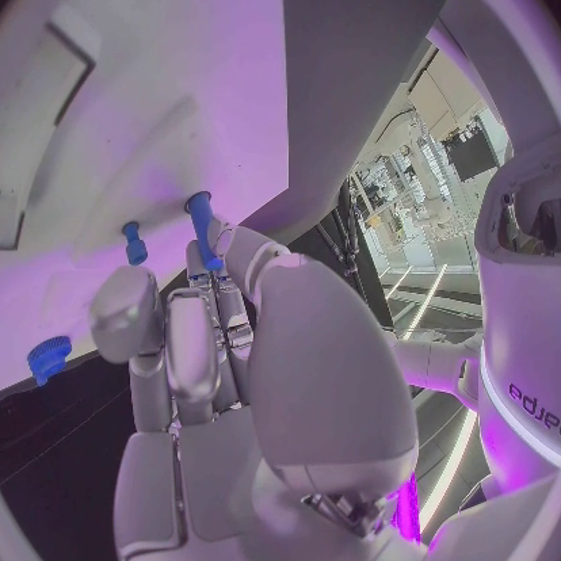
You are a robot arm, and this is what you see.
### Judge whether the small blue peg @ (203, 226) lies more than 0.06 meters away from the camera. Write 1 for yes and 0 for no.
1

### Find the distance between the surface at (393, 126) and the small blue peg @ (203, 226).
~2.569 meters

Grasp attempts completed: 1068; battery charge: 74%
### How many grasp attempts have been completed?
A total of 1068 grasp attempts have been completed.

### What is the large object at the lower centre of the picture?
A grey robotic hand

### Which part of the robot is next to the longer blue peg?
The fingers of the robotic hand are next to the longer blue peg.

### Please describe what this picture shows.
A grey robotic hand reaches towards a blue peg on a pale panel bathed in purple light, with part of a robot's body at the right and a bright, cluttered room in the background.

